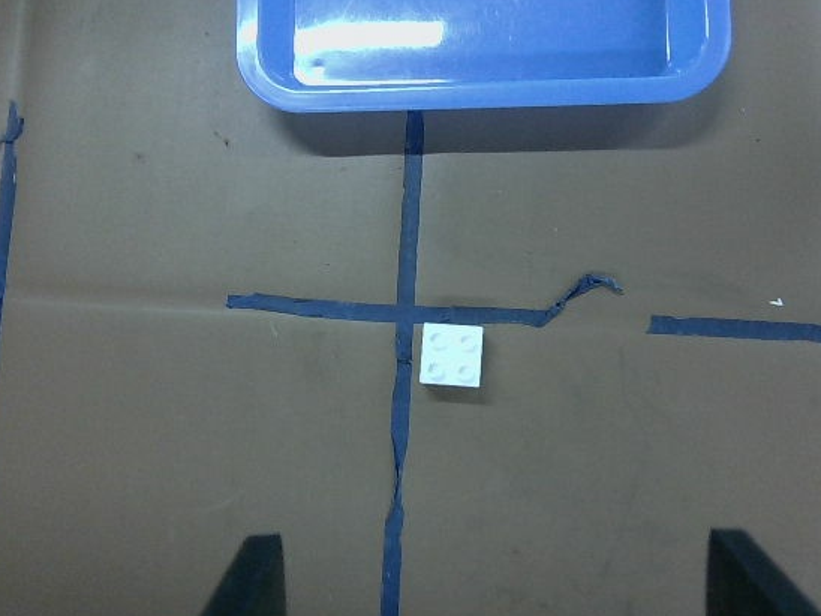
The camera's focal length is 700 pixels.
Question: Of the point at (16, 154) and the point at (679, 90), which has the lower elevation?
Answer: the point at (16, 154)

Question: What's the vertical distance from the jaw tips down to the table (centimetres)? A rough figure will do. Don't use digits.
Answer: twenty-two centimetres

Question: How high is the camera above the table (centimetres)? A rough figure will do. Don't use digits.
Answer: thirty-nine centimetres

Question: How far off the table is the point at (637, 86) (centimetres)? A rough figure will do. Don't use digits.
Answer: three centimetres

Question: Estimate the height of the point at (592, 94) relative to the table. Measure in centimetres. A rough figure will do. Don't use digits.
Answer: three centimetres

